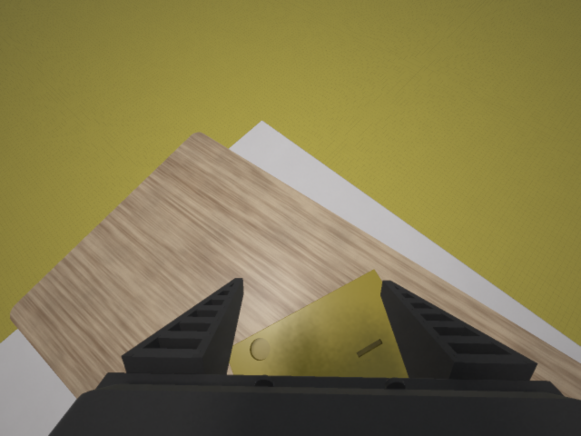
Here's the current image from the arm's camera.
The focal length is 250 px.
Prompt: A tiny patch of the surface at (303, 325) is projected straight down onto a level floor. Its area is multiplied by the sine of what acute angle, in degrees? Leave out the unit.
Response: 90

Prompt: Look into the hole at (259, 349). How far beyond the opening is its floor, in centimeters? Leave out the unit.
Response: 0.8

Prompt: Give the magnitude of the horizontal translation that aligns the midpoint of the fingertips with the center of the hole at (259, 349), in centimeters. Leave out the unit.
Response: 6.9

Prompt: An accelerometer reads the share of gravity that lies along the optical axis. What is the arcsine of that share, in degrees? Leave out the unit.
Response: 68

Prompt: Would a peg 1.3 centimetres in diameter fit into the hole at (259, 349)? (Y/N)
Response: Y

